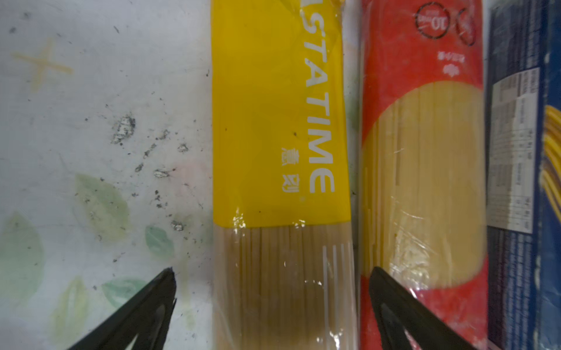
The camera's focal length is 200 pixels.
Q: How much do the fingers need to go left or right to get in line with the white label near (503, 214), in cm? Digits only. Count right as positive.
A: 15.2
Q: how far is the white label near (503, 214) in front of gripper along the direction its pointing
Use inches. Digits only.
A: 1.6
